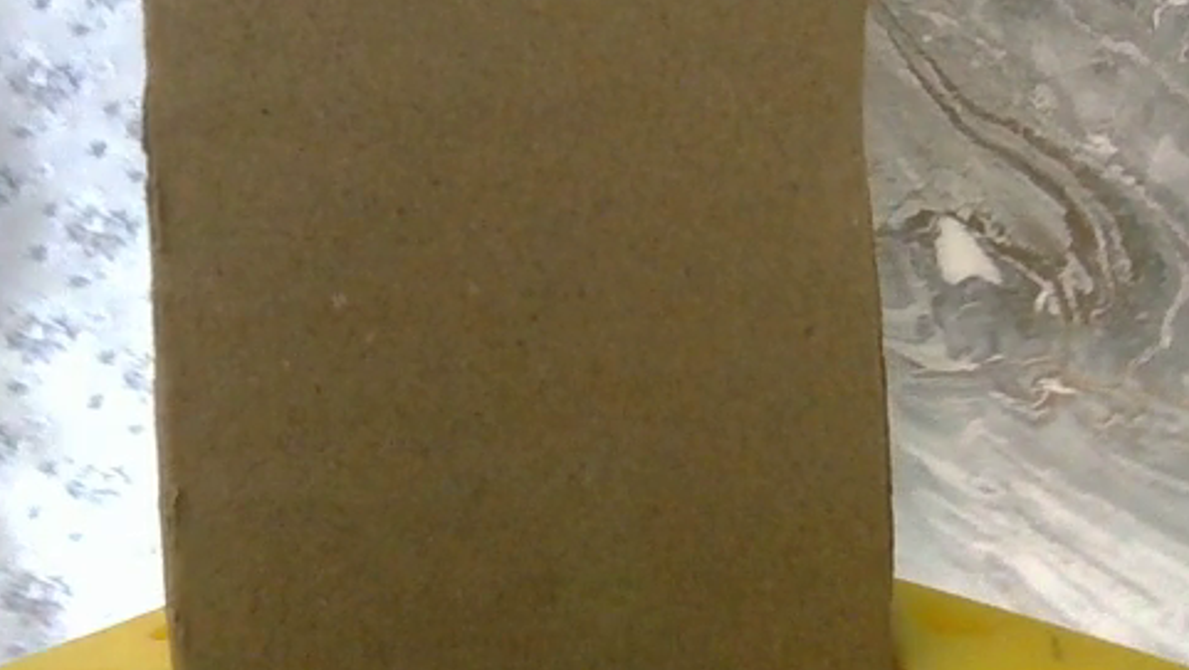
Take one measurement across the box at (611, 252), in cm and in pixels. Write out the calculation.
Actual span ~ 4.8 cm
Endpoints: (154, 272), (870, 242)
Apparent span = sqrt((870 - 154)**2 + (272 - 242)**2) = 717 px
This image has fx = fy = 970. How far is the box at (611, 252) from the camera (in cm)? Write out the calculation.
Distance from the camera = focal length * actual span / apparent span = 970 * 4.8 / 717 = 6.5 cm
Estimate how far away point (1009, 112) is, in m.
0.201
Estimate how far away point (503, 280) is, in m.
0.065
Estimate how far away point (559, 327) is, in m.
0.065
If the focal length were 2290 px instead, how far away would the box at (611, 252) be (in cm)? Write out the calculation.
Distance from the camera = focal length * actual span / apparent span = 2290 * 4.8 / 717 = 15.3 cm
